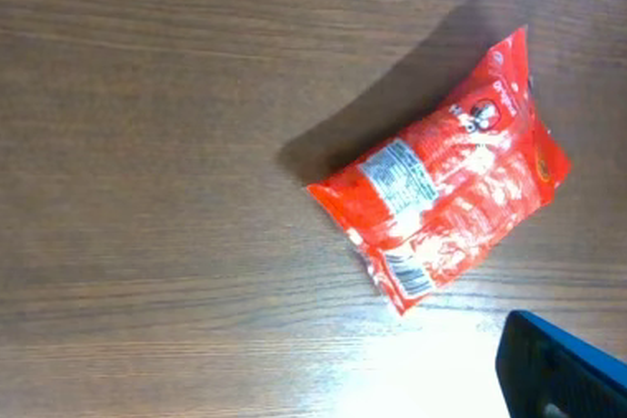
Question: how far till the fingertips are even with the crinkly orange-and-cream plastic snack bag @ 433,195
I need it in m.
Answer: 0.199 metres

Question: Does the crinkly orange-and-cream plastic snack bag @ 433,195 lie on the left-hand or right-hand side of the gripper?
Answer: right

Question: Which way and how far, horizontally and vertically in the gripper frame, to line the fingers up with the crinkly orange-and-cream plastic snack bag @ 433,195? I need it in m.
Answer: right by 0.113 metres, then down by 0.086 metres

